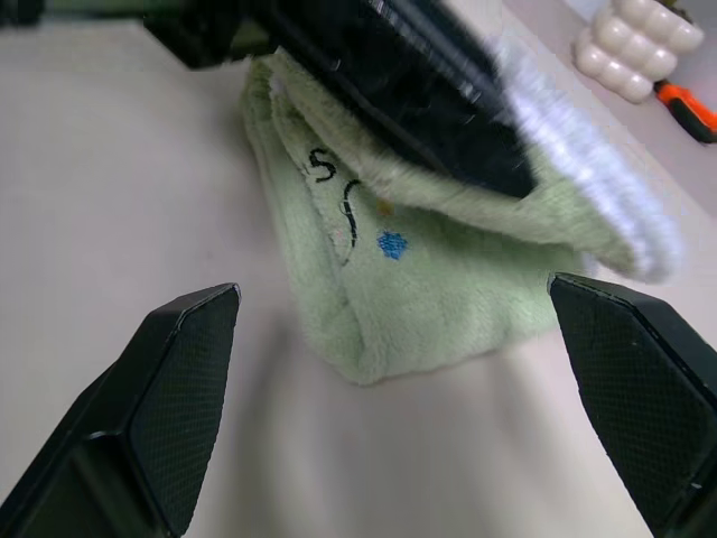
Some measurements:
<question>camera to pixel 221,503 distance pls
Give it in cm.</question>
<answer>Depth: 10.0 centimeters.</answer>
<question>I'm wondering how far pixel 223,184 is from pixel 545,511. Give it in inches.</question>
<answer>My estimate is 5.7 inches.</answer>
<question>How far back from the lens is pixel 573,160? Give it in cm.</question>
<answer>About 11.0 centimeters.</answer>
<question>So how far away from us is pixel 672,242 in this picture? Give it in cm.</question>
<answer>Estimated at 12.2 centimeters.</answer>
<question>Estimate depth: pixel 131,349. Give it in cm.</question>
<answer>Looks like 6.9 centimeters.</answer>
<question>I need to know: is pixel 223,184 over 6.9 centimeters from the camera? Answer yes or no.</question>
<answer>yes</answer>
